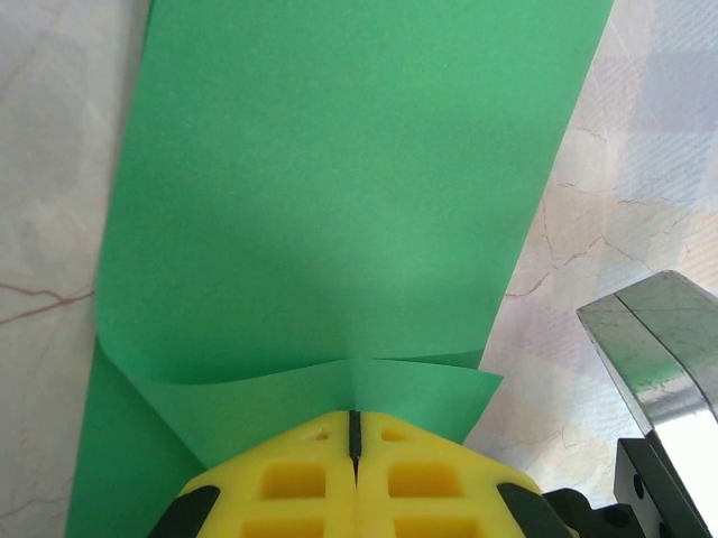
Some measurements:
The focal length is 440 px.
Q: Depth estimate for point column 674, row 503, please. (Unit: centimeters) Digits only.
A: 11.3
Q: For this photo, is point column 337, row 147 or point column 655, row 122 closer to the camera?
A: point column 337, row 147
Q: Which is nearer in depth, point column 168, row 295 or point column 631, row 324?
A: point column 168, row 295
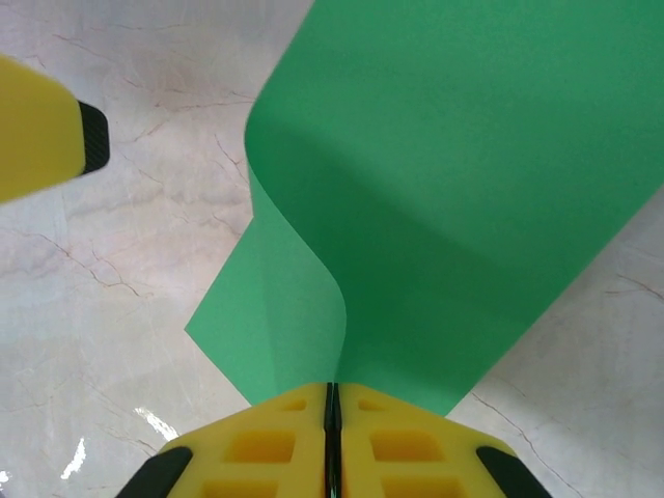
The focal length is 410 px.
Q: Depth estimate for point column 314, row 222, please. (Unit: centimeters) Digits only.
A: 14.1
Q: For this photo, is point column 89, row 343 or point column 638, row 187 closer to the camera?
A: point column 638, row 187
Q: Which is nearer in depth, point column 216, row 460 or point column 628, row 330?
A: point column 216, row 460
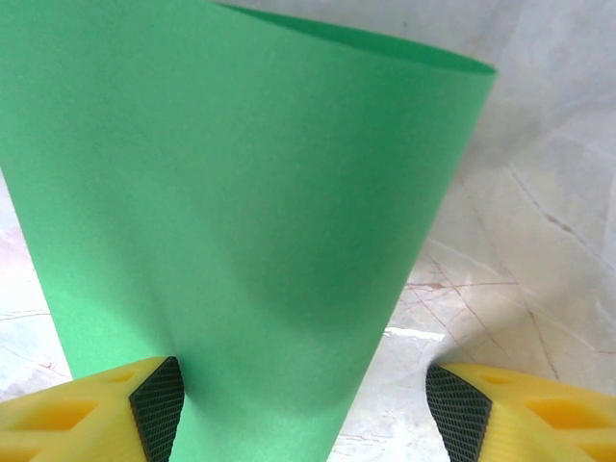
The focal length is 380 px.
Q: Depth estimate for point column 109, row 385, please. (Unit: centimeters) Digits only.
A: 7.4
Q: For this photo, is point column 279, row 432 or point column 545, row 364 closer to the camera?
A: point column 545, row 364
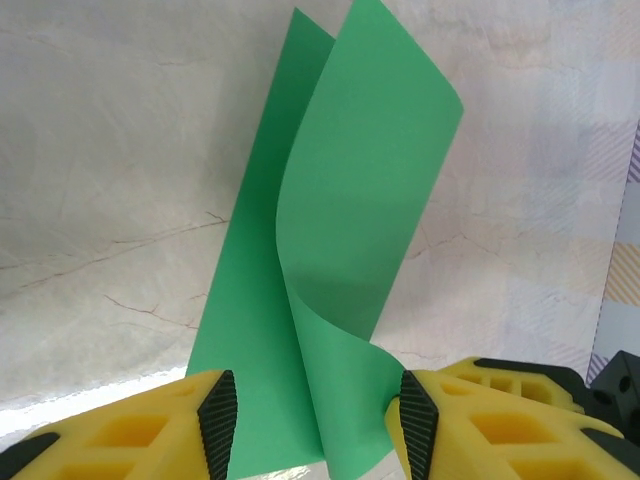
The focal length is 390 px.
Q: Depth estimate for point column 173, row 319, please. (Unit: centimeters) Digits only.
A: 13.7
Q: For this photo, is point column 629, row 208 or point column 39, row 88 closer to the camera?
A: point column 39, row 88
